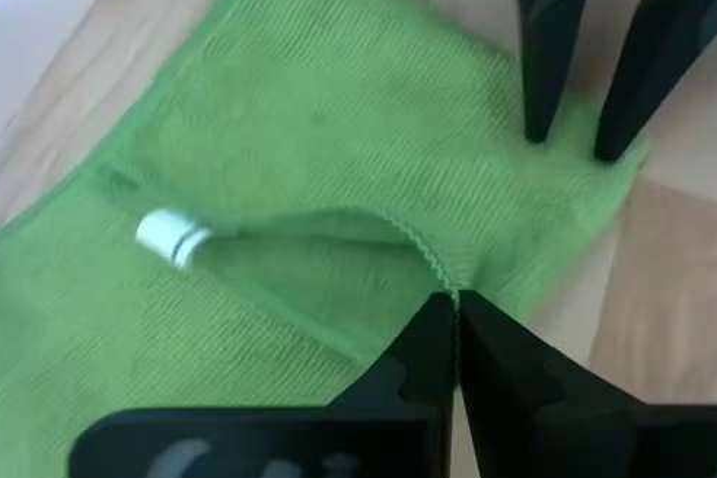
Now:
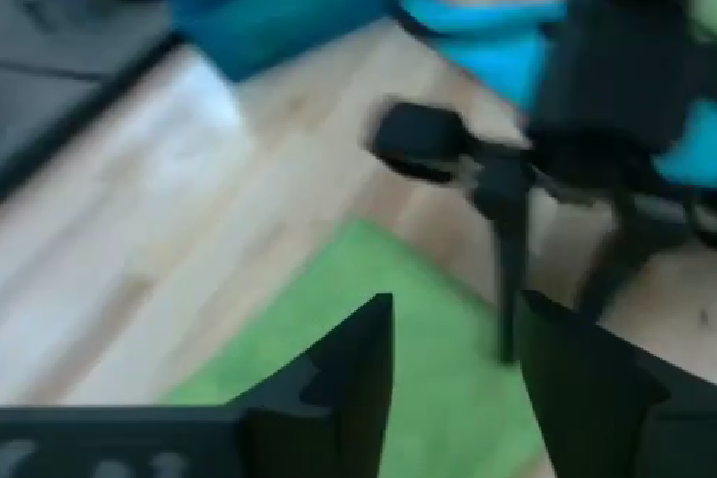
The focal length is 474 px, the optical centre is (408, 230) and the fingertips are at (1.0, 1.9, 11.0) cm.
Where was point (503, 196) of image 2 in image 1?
out of view
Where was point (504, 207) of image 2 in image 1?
out of view
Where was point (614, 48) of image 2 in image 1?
out of view
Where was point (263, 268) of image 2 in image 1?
[122, 24]
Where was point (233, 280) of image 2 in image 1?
[77, 40]
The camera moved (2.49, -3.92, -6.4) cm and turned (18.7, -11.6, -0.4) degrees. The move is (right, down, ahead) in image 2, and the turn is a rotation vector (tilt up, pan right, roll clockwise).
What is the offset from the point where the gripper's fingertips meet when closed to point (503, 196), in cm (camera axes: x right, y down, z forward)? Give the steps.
Match in image 1: out of view, so can't triangulate
Estimated depth ≈ 18.5 cm
Right of the camera = (x - centre x) * depth / focal length = (503 - 408) * 18.5 / 474 = 3.7 cm
Down from the camera = (y - centre y) * depth / focal length = (196 - 230) * 18.5 / 474 = -1.3 cm
From the fingertips = (right, down, depth) - fingertips = (3.7, -1.3, 18.5) - (1.0, 1.9, 11.0) = (2.7, -3.2, 7.5) cm
Is that point where the fingertips would close? no
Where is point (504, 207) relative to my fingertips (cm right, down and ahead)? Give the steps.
Match in image 1: out of view, so can't triangulate
Estimated depth ≈ 18.8 cm
Right of the camera = (x - centre x) * depth / focal length = (504 - 408) * 18.8 / 474 = 3.8 cm
Down from the camera = (y - centre y) * depth / focal length = (207 - 230) * 18.8 / 474 = -0.9 cm
From the fingertips = (right, down, depth) - fingertips = (3.8, -0.9, 18.8) - (1.0, 1.9, 11.0) = (2.8, -2.8, 7.8) cm
Is that point where the fingertips would close? no
